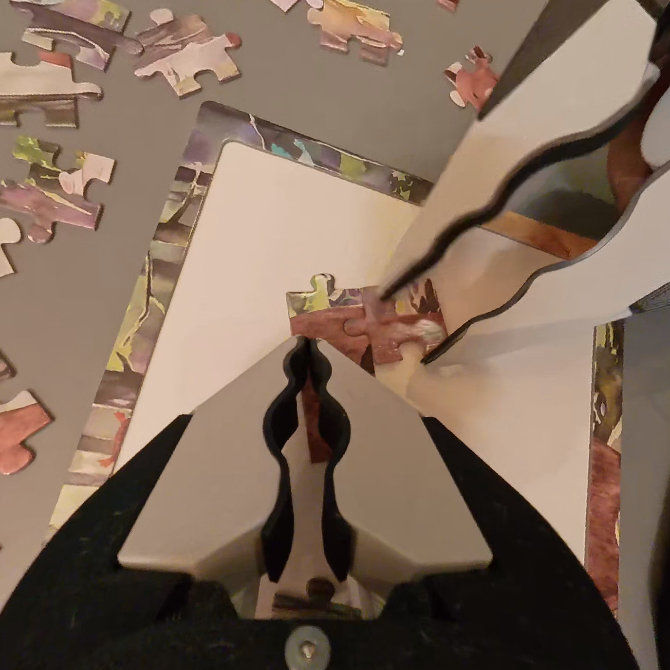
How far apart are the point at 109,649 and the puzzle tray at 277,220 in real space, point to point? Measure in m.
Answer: I'd say 0.153 meters.
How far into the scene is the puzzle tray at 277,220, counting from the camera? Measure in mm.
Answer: Somewhere near 170 millimeters.
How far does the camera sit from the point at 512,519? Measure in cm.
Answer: I'd say 7.0 centimeters.
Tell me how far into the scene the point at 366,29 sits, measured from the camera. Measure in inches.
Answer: Estimated at 8.5 inches.
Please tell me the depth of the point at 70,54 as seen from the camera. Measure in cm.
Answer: 16.9 centimeters, roughly.
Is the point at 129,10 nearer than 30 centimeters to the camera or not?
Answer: Yes.
